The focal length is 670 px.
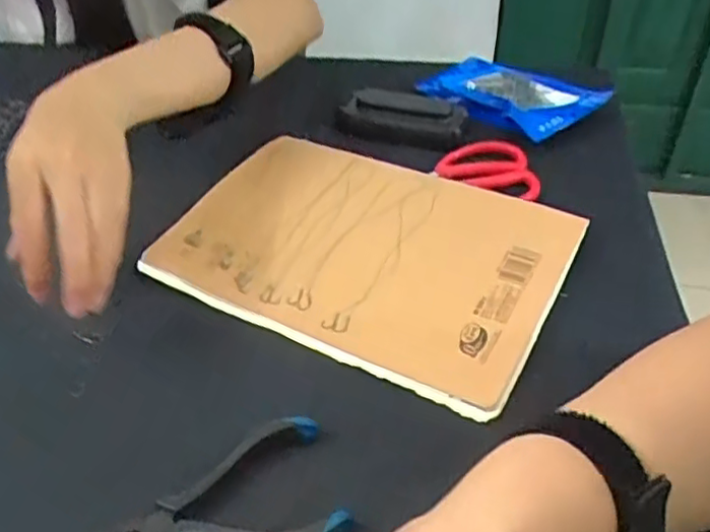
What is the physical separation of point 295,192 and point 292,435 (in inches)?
8.28

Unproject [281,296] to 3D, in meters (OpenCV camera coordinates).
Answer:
(-0.047, 0.020, 0.436)

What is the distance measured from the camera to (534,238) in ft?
1.511

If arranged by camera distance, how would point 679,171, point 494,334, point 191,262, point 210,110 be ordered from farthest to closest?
point 679,171 > point 210,110 > point 191,262 > point 494,334

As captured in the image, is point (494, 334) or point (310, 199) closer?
point (494, 334)

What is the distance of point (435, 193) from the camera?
0.507 m

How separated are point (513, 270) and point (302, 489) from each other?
20.0 centimetres

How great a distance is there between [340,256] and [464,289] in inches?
3.45

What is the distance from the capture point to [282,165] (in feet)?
1.742

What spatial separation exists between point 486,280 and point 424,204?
0.087 metres

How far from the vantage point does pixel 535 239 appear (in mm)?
460

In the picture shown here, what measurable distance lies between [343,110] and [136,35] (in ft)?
0.985

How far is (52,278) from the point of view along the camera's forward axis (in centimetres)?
37.9

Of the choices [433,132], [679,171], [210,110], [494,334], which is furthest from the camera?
[679,171]

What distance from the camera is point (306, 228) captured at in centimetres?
47.6

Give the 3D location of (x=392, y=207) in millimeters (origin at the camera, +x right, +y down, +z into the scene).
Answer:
(28, -43, 492)

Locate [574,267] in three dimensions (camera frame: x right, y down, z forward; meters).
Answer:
(0.148, 0.001, 0.453)

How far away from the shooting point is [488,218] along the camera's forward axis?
0.475 m

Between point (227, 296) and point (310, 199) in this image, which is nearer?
point (227, 296)

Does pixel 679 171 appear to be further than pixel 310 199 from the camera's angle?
Yes

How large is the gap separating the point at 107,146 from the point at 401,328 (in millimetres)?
208

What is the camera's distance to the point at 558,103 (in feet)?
2.033

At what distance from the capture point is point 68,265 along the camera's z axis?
0.378m
